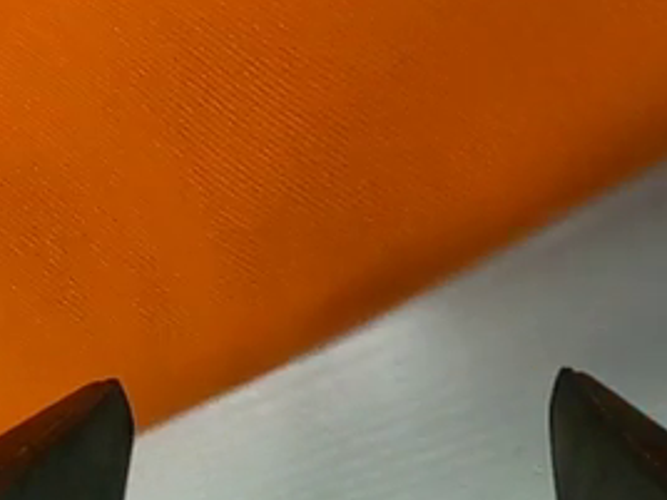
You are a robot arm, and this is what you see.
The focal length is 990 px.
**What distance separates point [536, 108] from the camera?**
Around 15.5 centimetres.

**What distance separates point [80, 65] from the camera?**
Around 18.7 centimetres.

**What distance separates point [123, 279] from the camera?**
Around 19.2 centimetres.

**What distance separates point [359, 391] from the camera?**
Around 20.9 centimetres.

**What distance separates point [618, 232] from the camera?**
Around 18.2 centimetres.

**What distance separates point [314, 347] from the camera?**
Around 19.2 centimetres.

